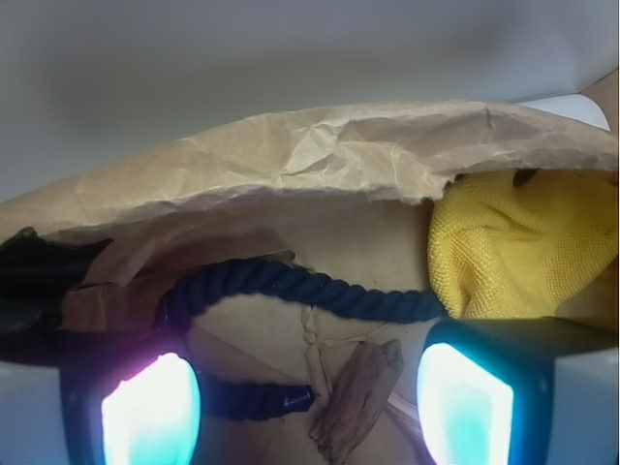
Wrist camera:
Looking through the camera, point column 472, row 238 is about 0.156 metres away.
The camera's distance to point column 272, row 263 comes out to 0.163 metres.
Taking depth into account, point column 272, row 263 and point column 472, row 238 are 0.101 metres apart.
Point column 281, row 278 is at a depth of 0.162 metres.
Seen from the camera, point column 585, row 240 lies at a depth of 0.151 metres.
